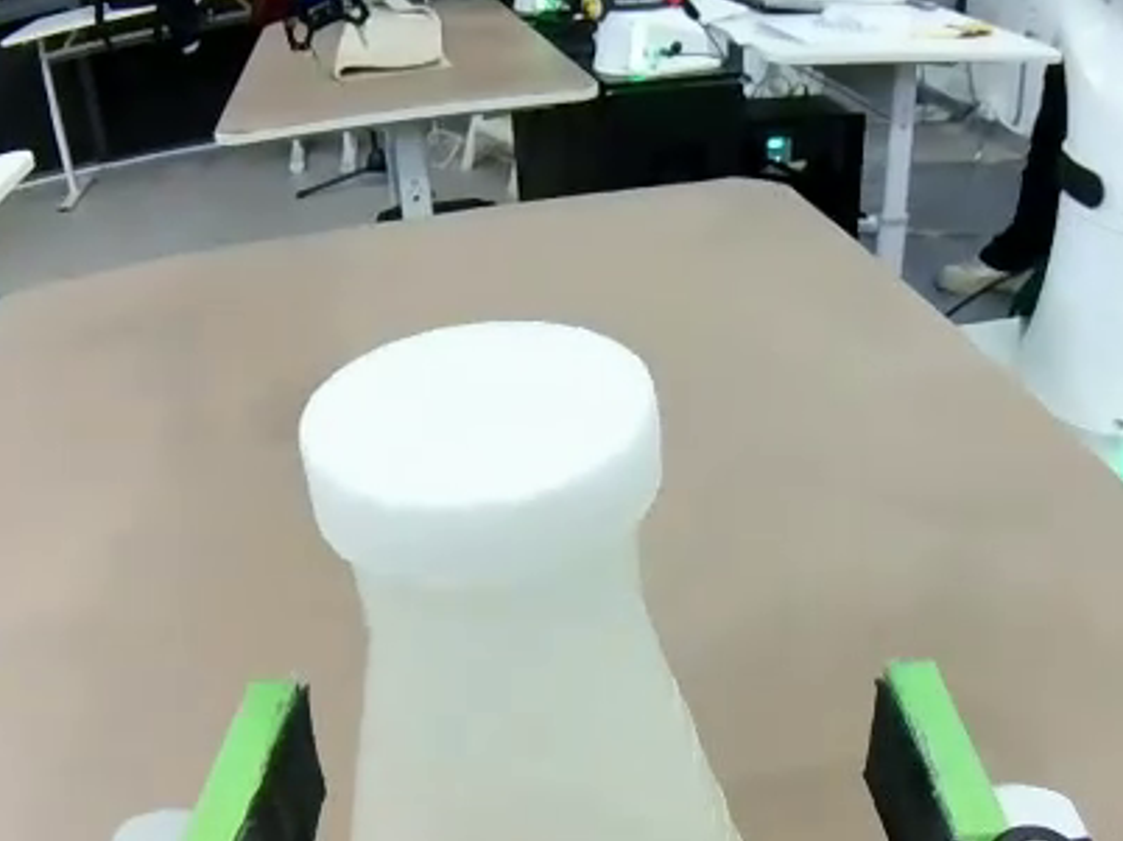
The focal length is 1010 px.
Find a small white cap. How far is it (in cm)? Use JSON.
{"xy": [473, 454], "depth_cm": 13.2}
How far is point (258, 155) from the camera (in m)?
3.92
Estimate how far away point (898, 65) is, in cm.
171.8
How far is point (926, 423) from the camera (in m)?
0.44
